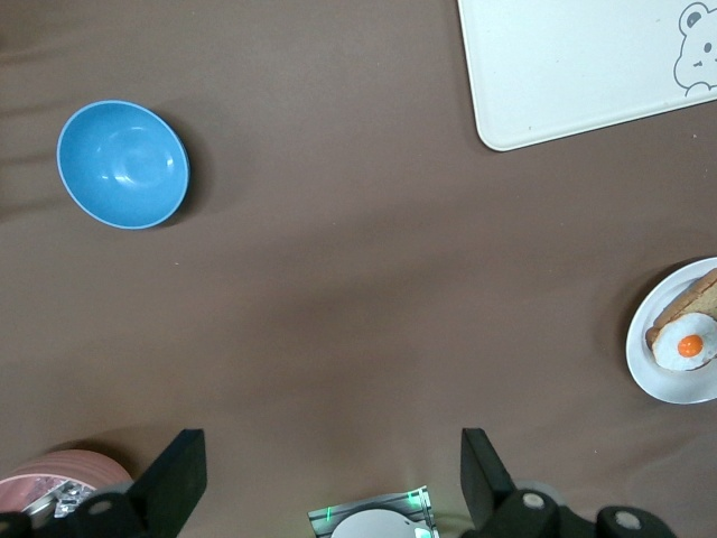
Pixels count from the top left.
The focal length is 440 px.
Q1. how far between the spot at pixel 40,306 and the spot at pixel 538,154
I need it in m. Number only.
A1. 0.658

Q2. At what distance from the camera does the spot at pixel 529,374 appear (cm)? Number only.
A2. 62.4

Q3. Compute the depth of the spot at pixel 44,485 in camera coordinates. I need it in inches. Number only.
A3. 22.9

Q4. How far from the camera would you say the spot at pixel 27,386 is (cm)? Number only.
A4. 58.3

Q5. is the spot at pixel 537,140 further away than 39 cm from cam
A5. Yes.

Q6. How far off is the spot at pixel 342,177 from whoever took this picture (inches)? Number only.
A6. 20.7

